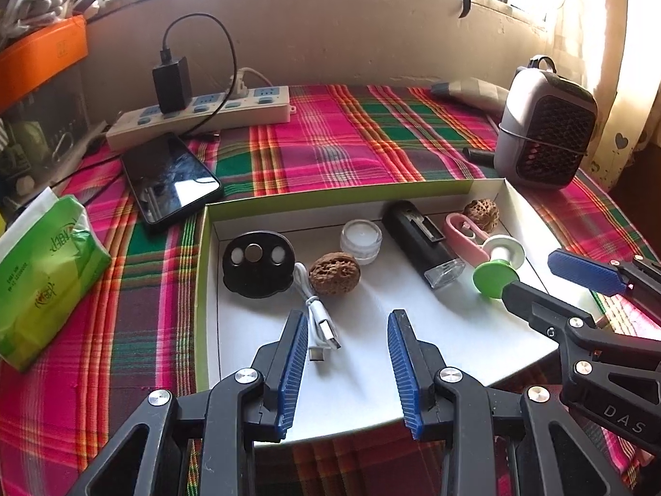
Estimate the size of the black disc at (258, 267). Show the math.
Actual size ≈ 4.1 cm
Edges: (255, 231), (262, 298)
Size in pixels = √((262 - 255)² + (298 - 231)²) = 67 px
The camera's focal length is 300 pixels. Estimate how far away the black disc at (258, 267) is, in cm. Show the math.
Distance from the camera = focal length · actual size / size in pixels = 300 · 4.1 / 67 = 18.4 cm
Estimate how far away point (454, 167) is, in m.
0.297
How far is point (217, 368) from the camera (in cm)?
14.0
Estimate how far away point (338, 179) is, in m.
0.263
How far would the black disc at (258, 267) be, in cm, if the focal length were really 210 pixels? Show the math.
Distance from the camera = focal length · actual size / size in pixels = 210 · 4.1 / 67 = 12.9 cm
